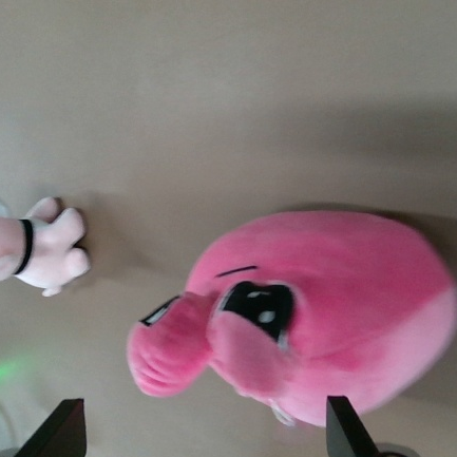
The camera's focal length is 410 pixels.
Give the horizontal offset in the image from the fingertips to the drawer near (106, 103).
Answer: not visible
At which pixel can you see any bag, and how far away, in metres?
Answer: bag not found
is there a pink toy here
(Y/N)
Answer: Y
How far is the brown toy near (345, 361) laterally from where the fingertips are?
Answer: not in frame
